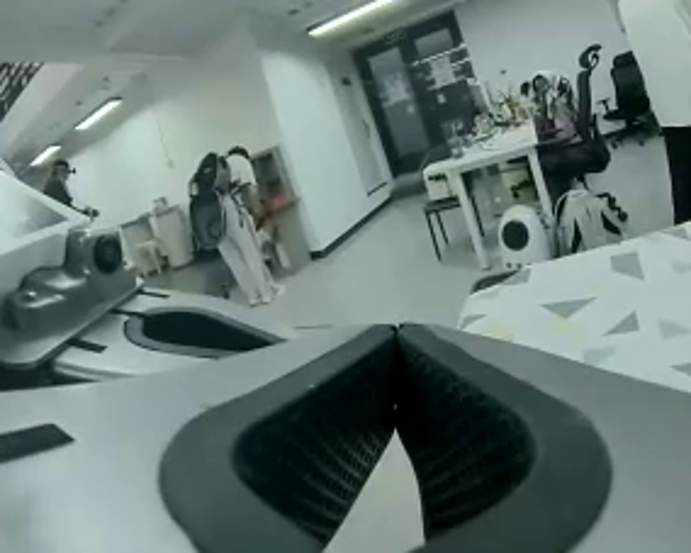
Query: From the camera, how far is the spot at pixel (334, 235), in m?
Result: roughly 4.336 m
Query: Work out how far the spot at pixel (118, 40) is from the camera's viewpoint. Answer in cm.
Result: roughly 262.8 cm
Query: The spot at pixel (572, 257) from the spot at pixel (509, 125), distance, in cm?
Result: roughly 290.9 cm
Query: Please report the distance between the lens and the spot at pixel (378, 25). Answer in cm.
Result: roughly 424.4 cm
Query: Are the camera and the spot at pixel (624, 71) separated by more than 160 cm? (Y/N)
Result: Y
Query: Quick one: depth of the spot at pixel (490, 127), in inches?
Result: roughly 119.0 in
